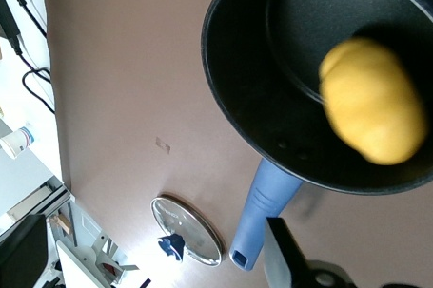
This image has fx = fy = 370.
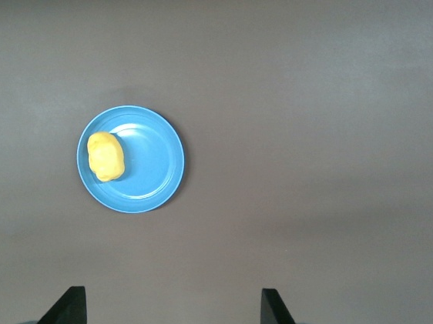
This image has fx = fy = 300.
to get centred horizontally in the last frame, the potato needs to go right.
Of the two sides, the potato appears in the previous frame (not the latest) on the right.
